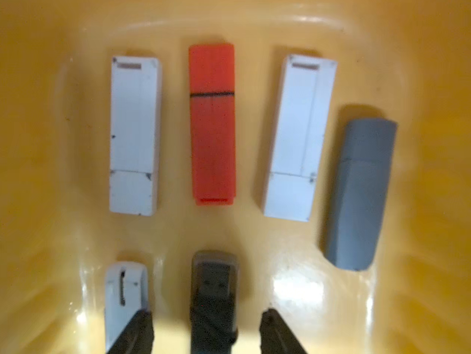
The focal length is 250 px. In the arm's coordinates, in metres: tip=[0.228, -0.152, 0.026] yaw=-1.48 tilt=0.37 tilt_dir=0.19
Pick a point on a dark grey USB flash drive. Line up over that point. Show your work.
Dark grey USB flash drive: at (213, 314)
Where the gripper would land: (212, 312)
Offset right in the picture ≈ 0.000 m
Offset up in the picture ≈ 0.000 m
Picture right, in the arm's axes = (cos(yaw), sin(yaw)) = (cos(-1.48), sin(-1.48)) = (0.091, -0.996)
Picture up, in the arm's axes = (-sin(yaw), cos(yaw)) = (0.996, 0.091)
Move = offset right * picture right + offset up * picture up = 0.000 * (0.091, -0.996) + 0.000 * (0.996, 0.091) = (0.000, 0.000) m
Target = tip + move = (0.228, -0.152) + (0.000, 0.000) = (0.228, -0.152) m
Length of the move = sqrt(0.000^2 + 0.000^2) = 0.000 m
Lined up before the move (within 0.02 m)? 0.000 < 0.02, so yes
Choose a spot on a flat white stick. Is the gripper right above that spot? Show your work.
Flat white stick: at (135, 136)
Where the gripper would land: (212, 312)
Offset right in the picture ≈ -0.029 m
Offset up in the picture ≈ 0.065 m
Picture right, in the arm's axes = (cos(yaw), sin(yaw)) = (cos(-1.48), sin(-1.48)) = (0.091, -0.996)
Picture up, in the arm's axes = (-sin(yaw), cos(yaw)) = (0.996, 0.091)
Move = offset right * picture right + offset up * picture up = -0.029 * (0.091, -0.996) + 0.065 * (0.996, 0.091) = (0.062, 0.035) m
Target = tip + move = (0.228, -0.152) + (0.062, 0.035) = (0.290, -0.117) m
Length of the move = sqrt(0.062^2 + 0.035^2) = 0.071 m
Lined up (within 0.02 m)? 0.071 >= 0.02, so no
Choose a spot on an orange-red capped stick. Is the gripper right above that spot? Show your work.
Orange-red capped stick: at (213, 125)
Where the gripper would land: (212, 312)
Offset right in the picture ≈ 0.000 m
Offset up in the picture ≈ 0.069 m
Picture right, in the arm's axes = (cos(yaw), sin(yaw)) = (cos(-1.48), sin(-1.48)) = (0.091, -0.996)
Picture up, in the arm's axes = (-sin(yaw), cos(yaw)) = (0.996, 0.091)
Move = offset right * picture right + offset up * picture up = 0.000 * (0.091, -0.996) + 0.069 * (0.996, 0.091) = (0.069, 0.006) m
Target = tip + move = (0.228, -0.152) + (0.069, 0.006) = (0.297, -0.146) m
Length of the move = sqrt(0.069^2 + 0.006^2) = 0.069 m
Lined up (within 0.02 m)? 0.069 >= 0.02, so no
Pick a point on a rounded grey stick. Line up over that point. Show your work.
Rounded grey stick: at (359, 195)
Where the gripper would land: (212, 312)
Offset right in the picture ≈ 0.056 m
Offset up in the picture ≈ 0.044 m
Picture right, in the arm's axes = (cos(yaw), sin(yaw)) = (cos(-1.48), sin(-1.48)) = (0.091, -0.996)
Picture up, in the arm's axes = (-sin(yaw), cos(yaw)) = (0.996, 0.091)
Move = offset right * picture right + offset up * picture up = 0.056 * (0.091, -0.996) + 0.044 * (0.996, 0.091) = (0.049, -0.052) m
Target = tip + move = (0.228, -0.152) + (0.049, -0.052) = (0.277, -0.204) m
Length of the move = sqrt(0.049^2 + (-0.052)^2) = 0.071 m
Lined up before the move (within 0.02 m)? 0.071 >= 0.02, so no
